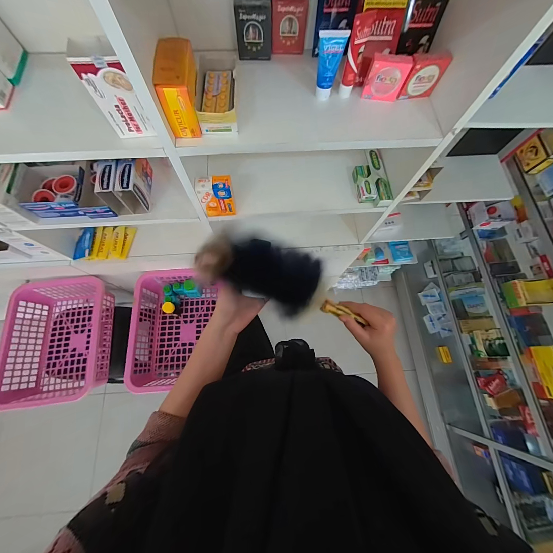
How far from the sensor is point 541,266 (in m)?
0.894

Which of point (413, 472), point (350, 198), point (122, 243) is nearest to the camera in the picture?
point (413, 472)

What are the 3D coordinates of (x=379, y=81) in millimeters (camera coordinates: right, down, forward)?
(185, -350, 431)

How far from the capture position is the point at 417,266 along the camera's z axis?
4.530 ft

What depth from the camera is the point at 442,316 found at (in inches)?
51.28

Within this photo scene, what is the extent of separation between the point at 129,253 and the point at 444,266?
62.88 inches

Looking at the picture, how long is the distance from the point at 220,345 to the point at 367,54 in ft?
1.927

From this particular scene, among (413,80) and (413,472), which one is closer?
(413,472)

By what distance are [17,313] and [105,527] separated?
41.81 inches

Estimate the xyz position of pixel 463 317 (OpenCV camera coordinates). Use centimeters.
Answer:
(101.6, 22.2, 131.0)

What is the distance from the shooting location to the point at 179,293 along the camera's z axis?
37.81 inches

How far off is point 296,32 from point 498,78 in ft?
1.178

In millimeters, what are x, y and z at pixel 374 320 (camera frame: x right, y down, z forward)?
(163, 73, 399)

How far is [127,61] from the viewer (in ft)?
0.955

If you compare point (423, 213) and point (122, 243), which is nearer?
point (122, 243)

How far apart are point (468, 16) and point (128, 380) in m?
1.162

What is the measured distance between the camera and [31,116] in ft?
1.556

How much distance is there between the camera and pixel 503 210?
0.932 metres

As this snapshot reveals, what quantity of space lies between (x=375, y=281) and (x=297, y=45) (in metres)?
1.158

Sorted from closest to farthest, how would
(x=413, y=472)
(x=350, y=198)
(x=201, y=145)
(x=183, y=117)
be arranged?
(x=413, y=472), (x=183, y=117), (x=201, y=145), (x=350, y=198)

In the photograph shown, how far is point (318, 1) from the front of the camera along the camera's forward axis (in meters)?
0.430

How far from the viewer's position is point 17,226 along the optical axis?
24.28 inches

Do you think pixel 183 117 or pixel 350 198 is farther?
pixel 350 198
